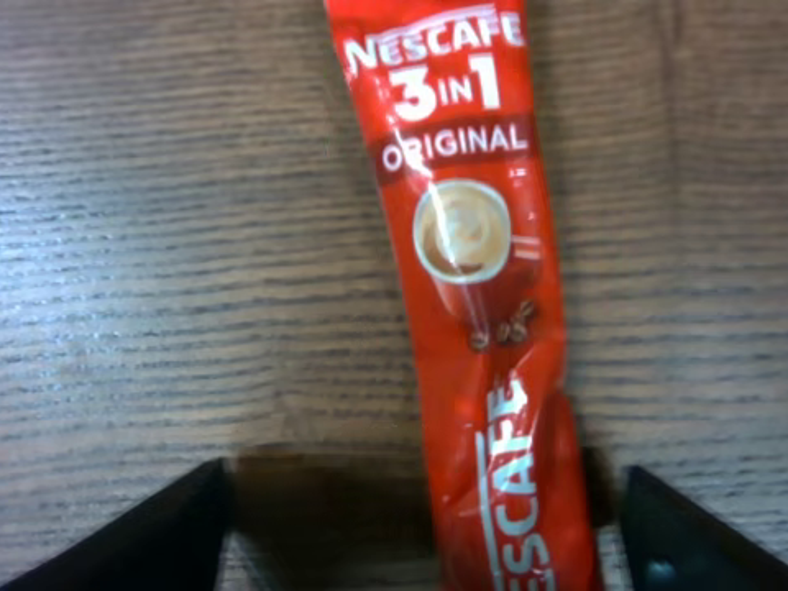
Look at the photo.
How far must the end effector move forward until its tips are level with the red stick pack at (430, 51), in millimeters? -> ~22 mm.
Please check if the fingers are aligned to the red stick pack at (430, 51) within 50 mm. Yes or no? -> No.
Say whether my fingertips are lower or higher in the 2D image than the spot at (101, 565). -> Higher.
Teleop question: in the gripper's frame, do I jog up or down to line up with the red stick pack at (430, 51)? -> Up.
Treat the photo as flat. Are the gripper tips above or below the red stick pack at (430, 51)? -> Below.
